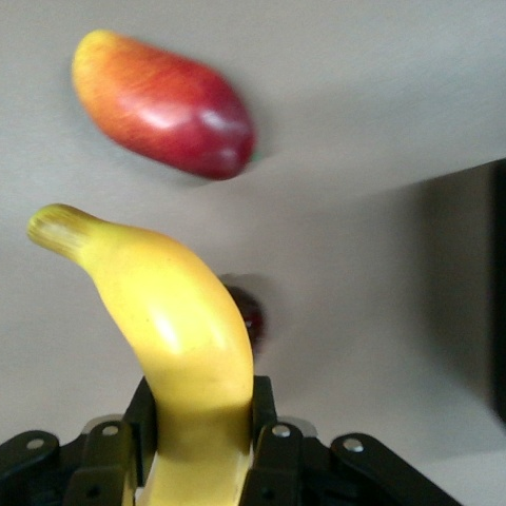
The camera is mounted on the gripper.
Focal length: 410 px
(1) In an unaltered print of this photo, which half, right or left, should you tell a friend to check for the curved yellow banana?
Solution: left
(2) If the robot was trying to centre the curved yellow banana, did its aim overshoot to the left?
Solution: no
